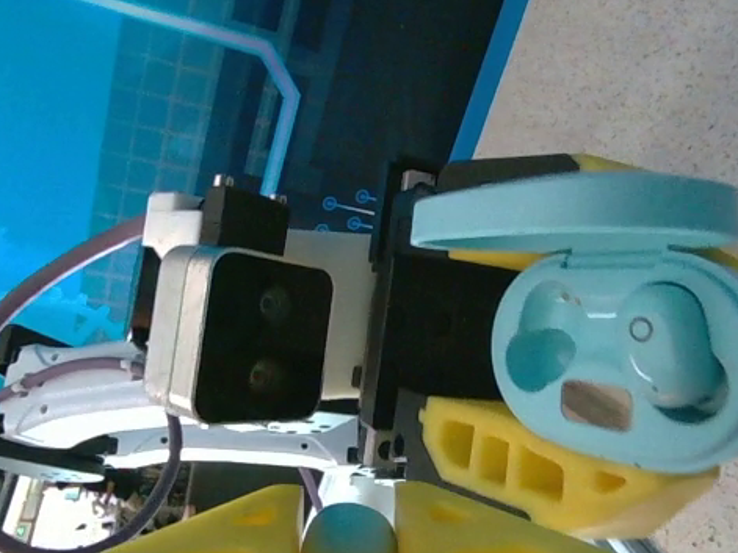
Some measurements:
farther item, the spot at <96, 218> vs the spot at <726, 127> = The spot at <96, 218>
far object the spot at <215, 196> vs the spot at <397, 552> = The spot at <215, 196>
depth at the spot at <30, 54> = 0.63 m
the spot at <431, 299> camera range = 0.18 m
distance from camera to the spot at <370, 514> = 0.09 m
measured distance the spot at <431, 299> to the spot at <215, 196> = 0.07 m
